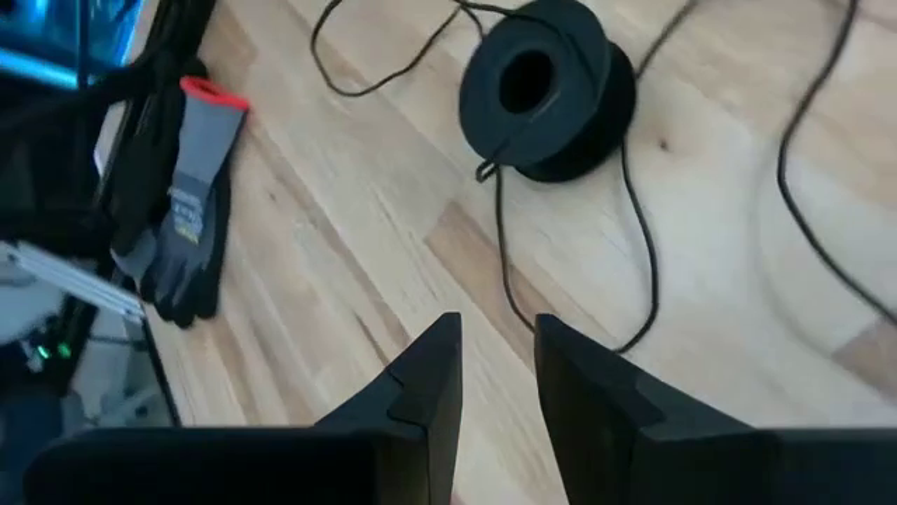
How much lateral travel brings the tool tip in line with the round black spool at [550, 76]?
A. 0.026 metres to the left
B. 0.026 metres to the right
B

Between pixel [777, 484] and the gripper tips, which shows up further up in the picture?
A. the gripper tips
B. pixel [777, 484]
A

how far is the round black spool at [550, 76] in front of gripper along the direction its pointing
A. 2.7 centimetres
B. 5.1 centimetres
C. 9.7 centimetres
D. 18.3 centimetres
C

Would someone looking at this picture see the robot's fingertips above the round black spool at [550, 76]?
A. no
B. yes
A

